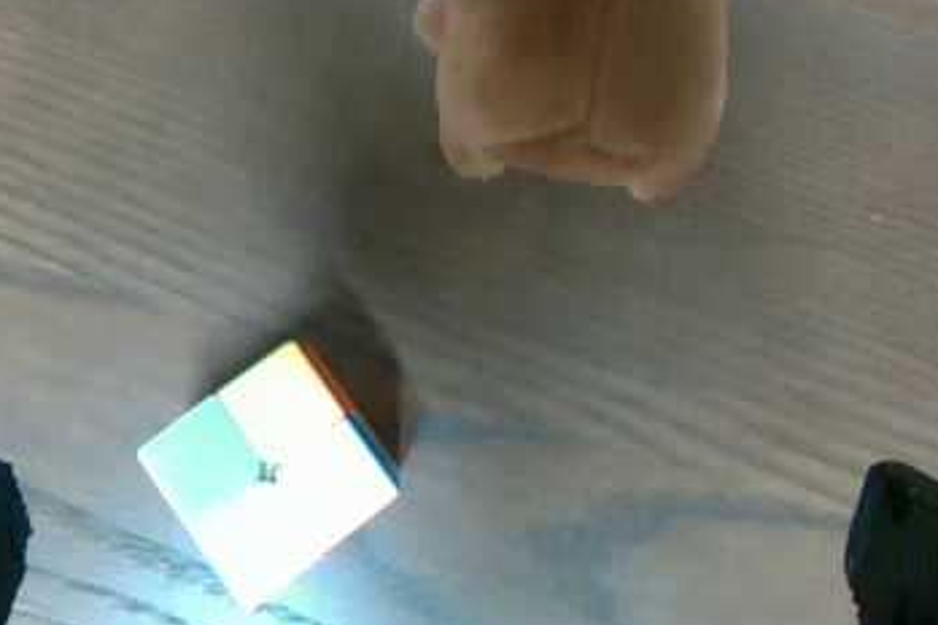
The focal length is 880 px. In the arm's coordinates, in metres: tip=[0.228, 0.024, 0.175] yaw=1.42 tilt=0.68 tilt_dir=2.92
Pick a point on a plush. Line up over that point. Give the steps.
Plush: pixel (570, 25)
Where the gripper would land: (387, 433)
Offset right in the image ≈ 0.045 m
Offset up in the image ≈ 0.106 m
Image right, in the arm's axes = (cos(yaw), sin(yaw)) = (cos(1.42), sin(1.42)) = (0.150, 0.989)
Image up, in the arm's axes = (-sin(yaw), cos(yaw)) = (-0.989, 0.150)
Move = offset right · image right + offset up · image up = 0.045 · (0.150, 0.989) + 0.106 · (-0.989, 0.150) = (-0.098, 0.060) m
Target = tip + move = (0.228, 0.024) + (-0.098, 0.060) = (0.130, 0.084) m
Length of the move = √((-0.098)² + 0.060²) = 0.115 m
Already lined up (within 0.02 m)? 0.115 ≥ 0.02, so no
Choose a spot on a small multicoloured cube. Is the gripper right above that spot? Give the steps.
Small multicoloured cube: pixel (270, 467)
Where the gripper would land: (387, 433)
Offset right in the image ≈ -0.030 m
Offset up in the image ≈ -0.006 m
Image right, in the arm's axes = (cos(yaw), sin(yaw)) = (cos(1.42), sin(1.42)) = (0.150, 0.989)
Image up, in the arm's axes = (-sin(yaw), cos(yaw)) = (-0.989, 0.150)
Move = offset right · image right + offset up · image up = -0.030 · (0.150, 0.989) + (-0.006) · (-0.989, 0.150) = (0.001, -0.031) m
Target = tip + move = (0.228, 0.024) + (0.001, -0.031) = (0.229, -0.007) m
Length of the move = √(0.001² + (-0.031)²) = 0.031 m
Lined up (within 0.02 m)? 0.031 ≥ 0.02, so no
